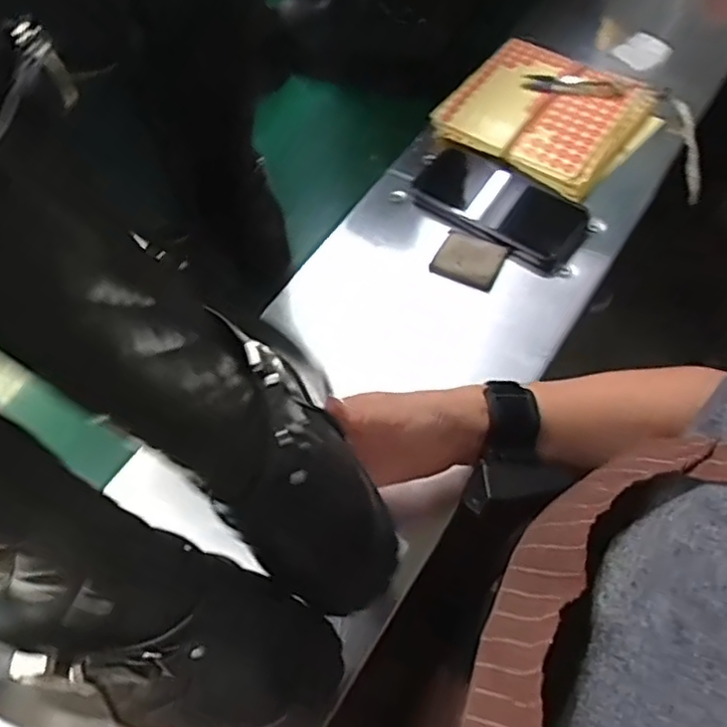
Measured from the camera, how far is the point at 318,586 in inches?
12.58

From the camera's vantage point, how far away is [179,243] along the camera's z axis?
530 mm

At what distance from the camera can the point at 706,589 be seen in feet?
0.81

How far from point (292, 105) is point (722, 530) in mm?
760

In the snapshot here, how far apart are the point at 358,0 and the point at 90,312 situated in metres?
0.64

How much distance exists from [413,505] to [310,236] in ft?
1.89

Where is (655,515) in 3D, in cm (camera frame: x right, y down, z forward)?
(12.8, 6.7, 28.9)

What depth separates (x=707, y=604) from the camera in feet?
0.80

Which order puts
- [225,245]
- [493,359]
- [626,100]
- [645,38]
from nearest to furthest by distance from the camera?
[225,245], [626,100], [645,38], [493,359]

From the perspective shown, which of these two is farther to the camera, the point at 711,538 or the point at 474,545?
the point at 474,545

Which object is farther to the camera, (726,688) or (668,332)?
(668,332)

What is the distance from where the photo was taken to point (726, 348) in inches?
51.95

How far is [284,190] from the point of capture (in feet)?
3.14

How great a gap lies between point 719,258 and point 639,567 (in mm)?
1302

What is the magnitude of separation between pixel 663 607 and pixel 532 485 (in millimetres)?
173

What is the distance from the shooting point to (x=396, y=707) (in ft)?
2.01

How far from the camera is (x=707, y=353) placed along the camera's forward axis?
1337 millimetres

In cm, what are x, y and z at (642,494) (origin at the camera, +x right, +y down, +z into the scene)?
(12.6, 5.9, 29.6)

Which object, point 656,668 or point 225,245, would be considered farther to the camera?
point 225,245

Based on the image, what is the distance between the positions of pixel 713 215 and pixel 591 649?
125.0 cm

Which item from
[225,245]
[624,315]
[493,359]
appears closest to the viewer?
[225,245]

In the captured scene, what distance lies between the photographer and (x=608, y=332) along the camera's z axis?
4.425 ft

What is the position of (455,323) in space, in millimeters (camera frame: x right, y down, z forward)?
(148, -65, 1048)
